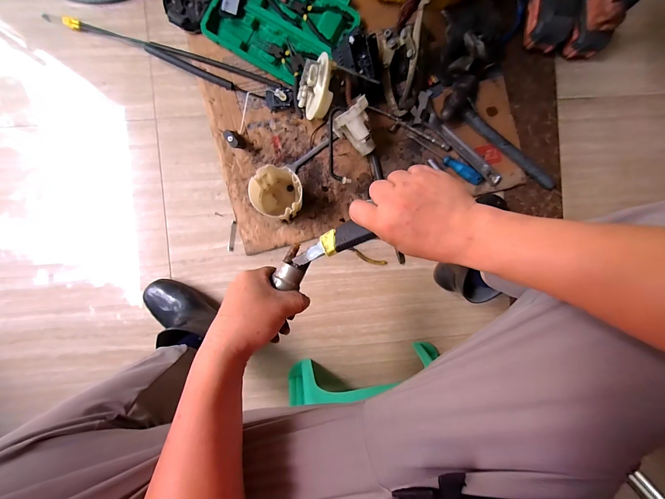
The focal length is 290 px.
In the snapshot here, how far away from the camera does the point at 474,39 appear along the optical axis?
24.57 inches

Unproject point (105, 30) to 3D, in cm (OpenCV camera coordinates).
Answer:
(-51.4, -49.5, 66.5)

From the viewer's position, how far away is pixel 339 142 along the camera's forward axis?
0.675m

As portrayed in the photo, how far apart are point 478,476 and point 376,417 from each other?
0.355 feet

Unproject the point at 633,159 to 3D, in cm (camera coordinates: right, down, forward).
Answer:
(82.6, -24.5, 80.5)

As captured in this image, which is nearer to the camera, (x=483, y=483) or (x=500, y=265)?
(x=500, y=265)

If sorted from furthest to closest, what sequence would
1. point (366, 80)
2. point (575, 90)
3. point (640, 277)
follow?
point (575, 90) > point (366, 80) > point (640, 277)

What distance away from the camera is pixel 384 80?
0.664 meters

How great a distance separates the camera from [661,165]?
776 mm

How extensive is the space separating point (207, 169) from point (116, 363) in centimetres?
47.0

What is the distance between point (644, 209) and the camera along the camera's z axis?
0.973 ft

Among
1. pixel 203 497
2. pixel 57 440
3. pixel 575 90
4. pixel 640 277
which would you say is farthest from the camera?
pixel 575 90

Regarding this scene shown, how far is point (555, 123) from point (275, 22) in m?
0.713

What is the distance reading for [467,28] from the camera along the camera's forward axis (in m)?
0.691

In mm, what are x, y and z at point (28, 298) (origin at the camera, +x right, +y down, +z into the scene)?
(-652, 104, 630)

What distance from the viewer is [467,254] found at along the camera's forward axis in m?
0.273

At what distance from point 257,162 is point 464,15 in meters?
0.596

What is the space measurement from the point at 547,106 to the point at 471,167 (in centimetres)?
25.5

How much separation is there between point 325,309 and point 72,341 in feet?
1.820

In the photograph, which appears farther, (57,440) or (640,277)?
(57,440)

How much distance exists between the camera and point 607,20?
62.0 cm

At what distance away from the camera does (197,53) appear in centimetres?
65.9
